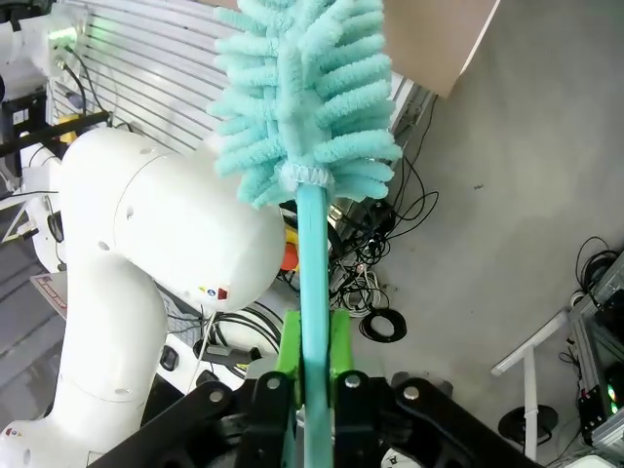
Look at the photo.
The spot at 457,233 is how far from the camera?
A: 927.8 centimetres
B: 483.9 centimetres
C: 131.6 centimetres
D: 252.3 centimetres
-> C: 131.6 centimetres
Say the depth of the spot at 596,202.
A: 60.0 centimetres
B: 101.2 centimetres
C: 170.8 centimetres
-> B: 101.2 centimetres
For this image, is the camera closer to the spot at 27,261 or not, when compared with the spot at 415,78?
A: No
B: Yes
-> A: No
